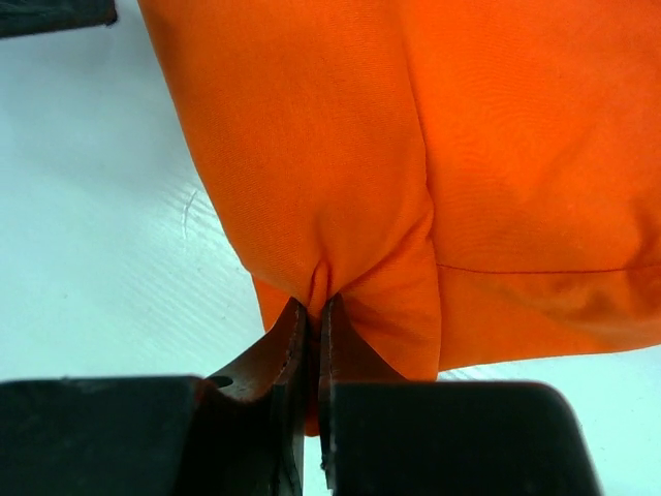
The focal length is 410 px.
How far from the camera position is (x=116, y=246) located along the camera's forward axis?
0.191m

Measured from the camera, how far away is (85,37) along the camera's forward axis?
0.173 metres

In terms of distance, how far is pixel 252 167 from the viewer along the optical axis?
0.446ft

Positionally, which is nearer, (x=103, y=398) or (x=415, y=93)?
(x=103, y=398)

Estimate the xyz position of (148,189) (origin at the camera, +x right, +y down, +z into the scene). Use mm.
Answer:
(-83, -28, 183)

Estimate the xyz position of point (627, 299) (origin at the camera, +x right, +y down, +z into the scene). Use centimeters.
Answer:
(11.1, 1.8, 15.2)

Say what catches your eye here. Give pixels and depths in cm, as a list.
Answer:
- orange t-shirt (465, 155): 15.0 cm

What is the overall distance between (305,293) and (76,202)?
0.126 m

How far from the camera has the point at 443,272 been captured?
15.8cm

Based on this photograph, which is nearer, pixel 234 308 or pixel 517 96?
pixel 517 96

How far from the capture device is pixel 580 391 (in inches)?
7.03

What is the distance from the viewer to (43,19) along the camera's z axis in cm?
9.1

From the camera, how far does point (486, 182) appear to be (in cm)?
15.1

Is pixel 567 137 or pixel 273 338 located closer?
pixel 273 338

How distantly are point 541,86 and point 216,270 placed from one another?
0.152m

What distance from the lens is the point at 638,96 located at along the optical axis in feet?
0.474

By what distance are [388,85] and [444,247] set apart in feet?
0.206

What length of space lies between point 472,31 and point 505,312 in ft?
0.345
